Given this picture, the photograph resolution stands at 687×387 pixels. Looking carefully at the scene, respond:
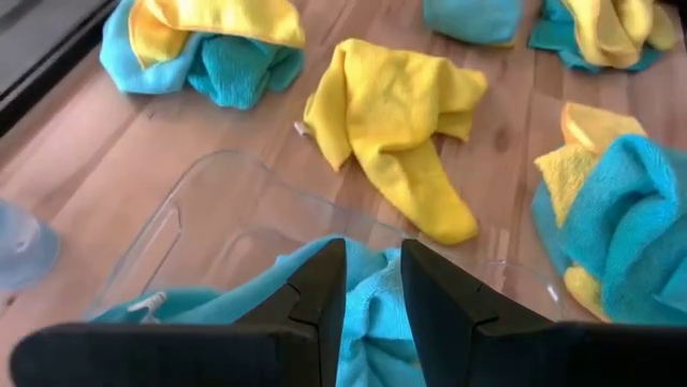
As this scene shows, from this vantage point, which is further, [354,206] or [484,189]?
[484,189]

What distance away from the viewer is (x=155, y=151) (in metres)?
0.34

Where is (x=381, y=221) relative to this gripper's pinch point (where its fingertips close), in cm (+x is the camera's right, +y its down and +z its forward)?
(2.5, 0.6, 23.0)

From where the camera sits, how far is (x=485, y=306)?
64 millimetres

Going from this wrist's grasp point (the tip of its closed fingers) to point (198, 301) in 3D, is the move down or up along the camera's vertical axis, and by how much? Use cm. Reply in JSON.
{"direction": "down", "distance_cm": 5.0}

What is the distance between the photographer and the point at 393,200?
1.118ft

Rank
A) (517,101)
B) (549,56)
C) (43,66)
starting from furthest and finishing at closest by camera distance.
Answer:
(549,56) → (517,101) → (43,66)

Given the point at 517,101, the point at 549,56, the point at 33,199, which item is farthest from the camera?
the point at 549,56

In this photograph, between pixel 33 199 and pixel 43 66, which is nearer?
pixel 33 199

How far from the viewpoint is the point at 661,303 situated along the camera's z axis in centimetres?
29.5

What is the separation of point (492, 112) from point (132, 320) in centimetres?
41.2

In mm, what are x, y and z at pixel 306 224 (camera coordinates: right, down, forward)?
(-37, 26, 330)

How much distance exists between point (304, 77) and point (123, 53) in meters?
0.19

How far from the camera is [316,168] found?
358 mm

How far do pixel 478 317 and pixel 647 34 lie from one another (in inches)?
23.40

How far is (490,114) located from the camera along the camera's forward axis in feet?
1.38

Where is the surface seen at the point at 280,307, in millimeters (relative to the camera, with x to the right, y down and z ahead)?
(-12, 20, 64)

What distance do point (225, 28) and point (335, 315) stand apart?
31.7 cm

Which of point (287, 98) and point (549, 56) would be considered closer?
point (287, 98)

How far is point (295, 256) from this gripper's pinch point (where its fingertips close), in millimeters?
155

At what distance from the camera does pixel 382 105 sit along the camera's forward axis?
0.36 metres

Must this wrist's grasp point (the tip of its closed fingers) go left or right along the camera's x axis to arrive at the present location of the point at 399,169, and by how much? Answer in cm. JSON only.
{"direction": "right", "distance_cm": 4.1}

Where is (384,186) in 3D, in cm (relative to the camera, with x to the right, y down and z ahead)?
(3.8, -1.0, 34.1)

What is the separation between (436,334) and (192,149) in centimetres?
33.4

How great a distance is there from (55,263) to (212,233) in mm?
127

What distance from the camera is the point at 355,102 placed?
0.37m

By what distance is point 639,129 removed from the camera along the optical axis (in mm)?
368
